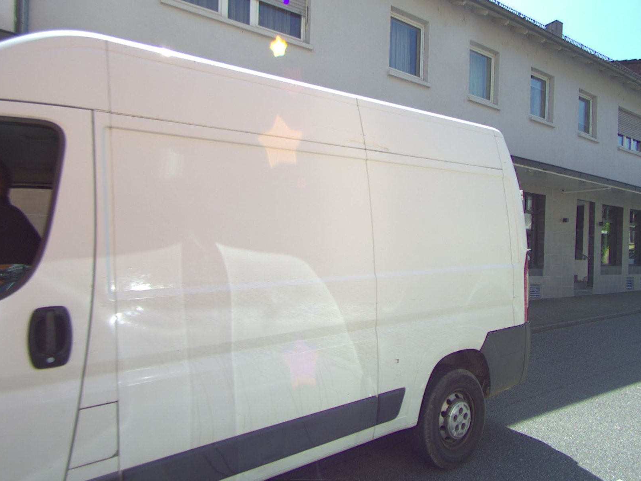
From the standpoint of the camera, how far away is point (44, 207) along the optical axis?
153cm

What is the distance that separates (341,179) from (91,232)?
52.7 inches

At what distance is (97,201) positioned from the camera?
2.01 metres

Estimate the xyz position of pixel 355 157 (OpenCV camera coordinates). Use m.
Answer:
(0.20, -0.47, 2.37)

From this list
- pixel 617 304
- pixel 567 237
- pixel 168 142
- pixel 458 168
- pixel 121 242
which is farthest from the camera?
pixel 567 237

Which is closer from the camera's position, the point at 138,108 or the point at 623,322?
the point at 138,108

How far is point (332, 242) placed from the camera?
2239 millimetres

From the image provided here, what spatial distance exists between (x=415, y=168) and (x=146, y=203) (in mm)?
2203

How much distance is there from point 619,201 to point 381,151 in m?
14.9

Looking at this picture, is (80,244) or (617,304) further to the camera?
(617,304)

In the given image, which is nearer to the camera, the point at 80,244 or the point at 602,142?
the point at 80,244

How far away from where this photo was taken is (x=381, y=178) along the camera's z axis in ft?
8.13

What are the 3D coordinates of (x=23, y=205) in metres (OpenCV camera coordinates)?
(-1.17, -0.13, 1.51)

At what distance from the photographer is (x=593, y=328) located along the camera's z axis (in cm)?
775

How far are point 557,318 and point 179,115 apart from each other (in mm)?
8778

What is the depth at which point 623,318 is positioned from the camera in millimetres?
8952

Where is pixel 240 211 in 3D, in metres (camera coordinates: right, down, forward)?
(-0.39, -0.14, 1.94)

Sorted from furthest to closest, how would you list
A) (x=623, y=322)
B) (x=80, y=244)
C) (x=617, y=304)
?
(x=617, y=304) > (x=623, y=322) > (x=80, y=244)

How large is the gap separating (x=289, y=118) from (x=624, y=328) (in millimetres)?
8589

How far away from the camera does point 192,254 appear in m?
1.74

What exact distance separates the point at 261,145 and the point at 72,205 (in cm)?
102

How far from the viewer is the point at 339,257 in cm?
225

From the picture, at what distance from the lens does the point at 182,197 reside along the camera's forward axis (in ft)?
5.80
